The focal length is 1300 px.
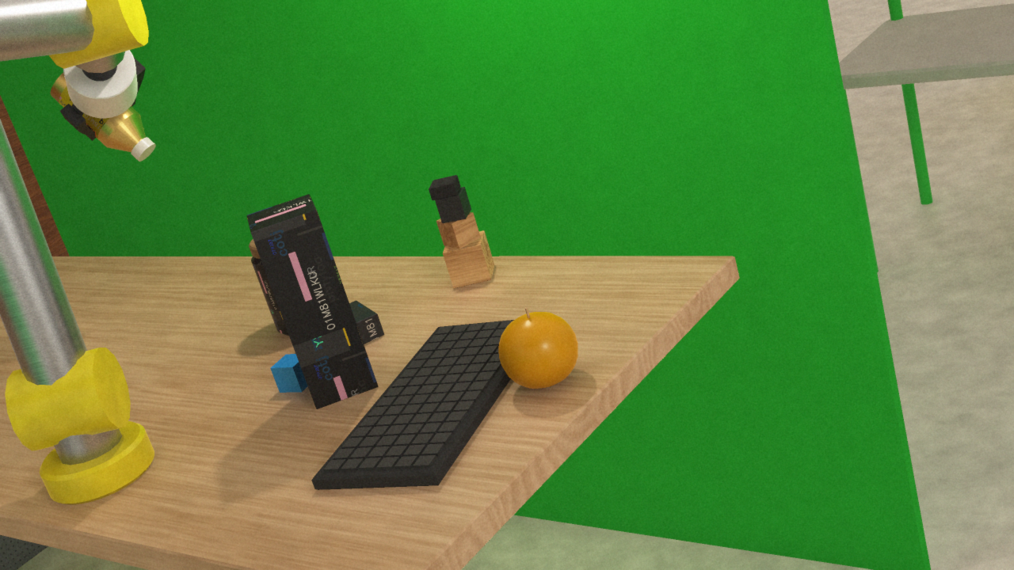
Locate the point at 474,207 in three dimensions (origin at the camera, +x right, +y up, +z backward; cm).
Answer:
(-5.1, 12.3, -206.5)

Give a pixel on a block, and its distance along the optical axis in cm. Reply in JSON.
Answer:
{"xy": [444, 188], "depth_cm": 153.4}

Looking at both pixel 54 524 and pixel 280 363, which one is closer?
pixel 54 524

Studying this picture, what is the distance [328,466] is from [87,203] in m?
1.662

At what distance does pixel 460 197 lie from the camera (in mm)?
1539

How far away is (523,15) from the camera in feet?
6.041

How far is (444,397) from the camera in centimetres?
126.9

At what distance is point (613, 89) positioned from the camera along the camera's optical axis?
1813mm

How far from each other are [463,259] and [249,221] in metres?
0.316

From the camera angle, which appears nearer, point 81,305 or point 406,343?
point 406,343

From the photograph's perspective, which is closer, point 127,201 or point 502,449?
point 502,449

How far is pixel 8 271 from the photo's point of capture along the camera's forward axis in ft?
4.121

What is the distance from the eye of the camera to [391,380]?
138.0 cm

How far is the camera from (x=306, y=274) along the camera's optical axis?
4.318 feet

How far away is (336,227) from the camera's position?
227.3 centimetres

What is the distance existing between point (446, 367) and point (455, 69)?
749 mm

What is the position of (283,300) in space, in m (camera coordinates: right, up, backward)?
(-0.226, -0.016, -1.319)

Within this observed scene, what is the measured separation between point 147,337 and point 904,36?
184.4 centimetres
